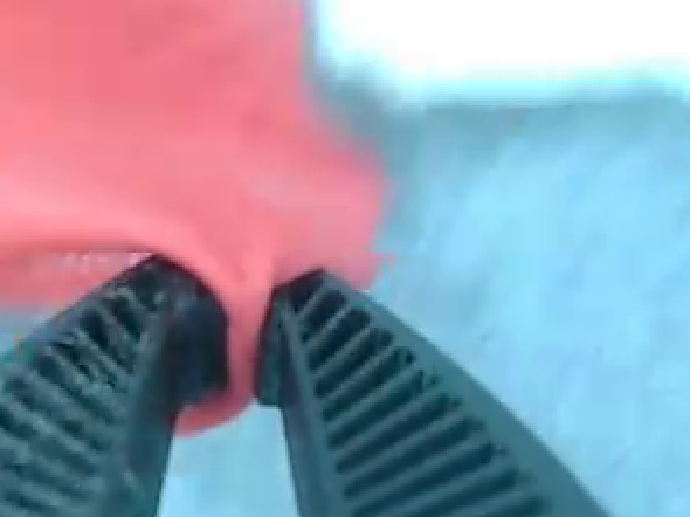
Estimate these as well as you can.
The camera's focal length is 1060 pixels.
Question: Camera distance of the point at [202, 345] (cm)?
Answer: 12.9cm.

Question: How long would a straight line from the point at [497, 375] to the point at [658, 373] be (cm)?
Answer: 4.3cm.

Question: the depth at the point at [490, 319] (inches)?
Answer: 11.4in.

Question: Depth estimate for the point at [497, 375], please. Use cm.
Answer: 29.1cm.

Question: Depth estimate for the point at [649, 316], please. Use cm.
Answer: 29.3cm.

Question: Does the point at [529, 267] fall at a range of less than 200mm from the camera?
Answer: No.

